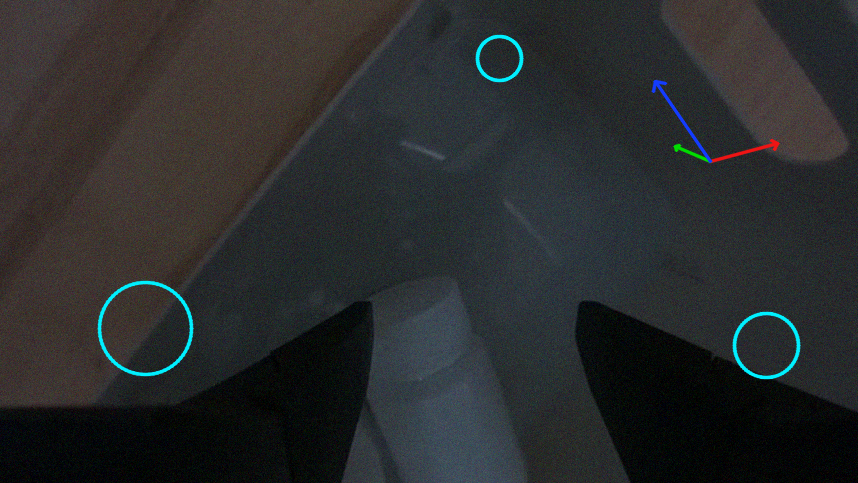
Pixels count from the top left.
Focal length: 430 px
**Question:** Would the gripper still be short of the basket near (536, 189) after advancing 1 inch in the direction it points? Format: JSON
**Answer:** {"answer": true}

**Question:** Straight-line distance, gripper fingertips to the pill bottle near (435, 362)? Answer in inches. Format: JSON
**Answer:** {"answer_in": 0.8}

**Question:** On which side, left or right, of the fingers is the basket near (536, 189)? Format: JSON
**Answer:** {"answer": "right"}

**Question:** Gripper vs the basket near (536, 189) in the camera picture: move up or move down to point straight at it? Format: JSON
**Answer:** {"answer": "up"}

